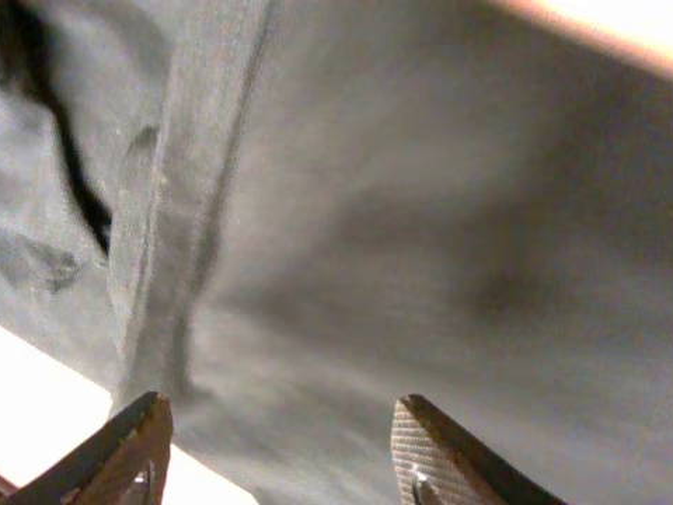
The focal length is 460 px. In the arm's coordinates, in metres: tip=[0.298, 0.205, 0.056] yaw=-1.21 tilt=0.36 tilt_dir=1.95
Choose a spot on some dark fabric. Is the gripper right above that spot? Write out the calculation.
Dark fabric: at (460, 250)
Spot straight below the gripper: (347, 286)
Offset right in the picture ≈ 0.031 m
Offset up in the picture ≈ 0.018 m
Picture right, in the arm's axes = (cos(yaw), sin(yaw)) = (cos(-1.21), sin(-1.21)) = (0.353, -0.936)
Picture up, in the arm's axes = (-sin(yaw), cos(yaw)) = (0.936, 0.353)
Move = offset right × picture right + offset up × picture up = 0.031 × (0.353, -0.936) + 0.018 × (0.936, 0.353) = (0.028, -0.023) m
Goal = tip + move = (0.298, 0.205) + (0.028, -0.023) = (0.326, 0.182) m
Distance to move = √(0.028² + (-0.023)²) = 0.036 m
Lined up (within 0.02 m)? 0.036 ≥ 0.02, so no
